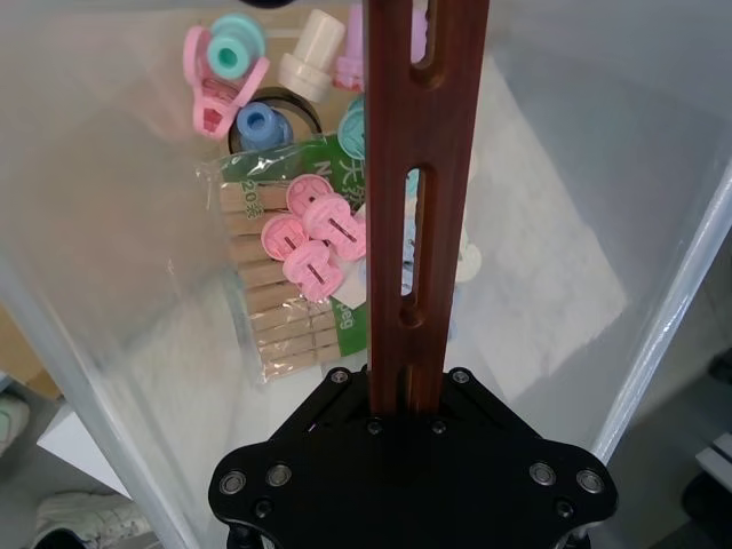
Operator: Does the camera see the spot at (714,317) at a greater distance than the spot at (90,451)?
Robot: Yes.
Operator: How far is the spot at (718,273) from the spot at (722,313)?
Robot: About 13.9 cm.
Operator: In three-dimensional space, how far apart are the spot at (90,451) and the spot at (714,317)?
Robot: About 148.7 cm.
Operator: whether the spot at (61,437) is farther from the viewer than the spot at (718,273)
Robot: No.
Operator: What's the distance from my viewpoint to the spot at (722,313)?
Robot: About 123.7 cm.
